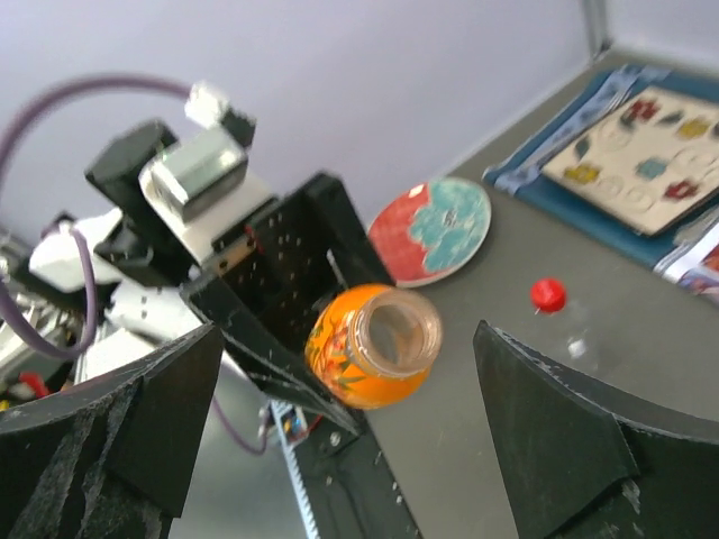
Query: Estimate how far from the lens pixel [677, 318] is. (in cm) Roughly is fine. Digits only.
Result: 48
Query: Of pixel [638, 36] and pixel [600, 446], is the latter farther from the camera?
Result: No.
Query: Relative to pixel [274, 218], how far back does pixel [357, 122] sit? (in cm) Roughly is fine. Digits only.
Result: 51
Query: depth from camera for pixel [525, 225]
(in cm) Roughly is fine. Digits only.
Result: 65
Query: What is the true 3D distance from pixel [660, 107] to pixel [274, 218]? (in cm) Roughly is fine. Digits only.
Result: 66
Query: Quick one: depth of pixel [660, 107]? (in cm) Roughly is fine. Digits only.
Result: 64
